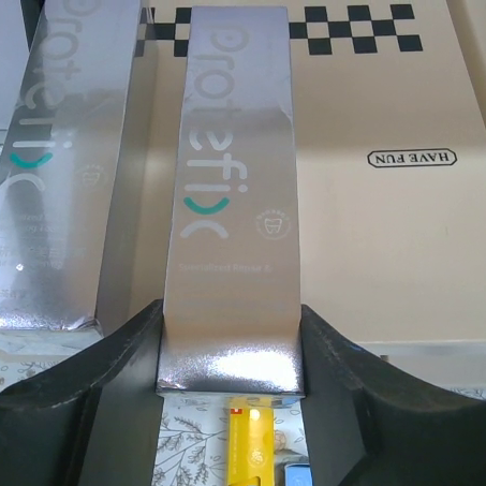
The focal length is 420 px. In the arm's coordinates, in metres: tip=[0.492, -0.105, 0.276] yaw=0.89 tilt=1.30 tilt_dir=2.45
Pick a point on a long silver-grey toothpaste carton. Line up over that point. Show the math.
Long silver-grey toothpaste carton: pixel (233, 286)
Spot straight below the gripper: (231, 312)
Offset right in the image ≈ 0.000 m
Offset up in the image ≈ 0.001 m
Image right, in the arm's axes = (cos(yaw), sin(yaw)) = (cos(0.89), sin(0.89)) = (0.629, 0.777)
Image up, in the arm's axes = (-sin(yaw), cos(yaw)) = (-0.777, 0.629)
Move = offset right · image right + offset up · image up = 0.000 · (0.629, 0.777) + 0.001 · (-0.777, 0.629) = (-0.001, 0.001) m
New position = tip + move = (0.492, -0.105) + (-0.001, 0.001) = (0.491, -0.104) m
Length of the move = √((-0.001)² + 0.001²) = 0.001 m
Lined up before moving (within 0.02 m)? 0.001 < 0.02, so yes
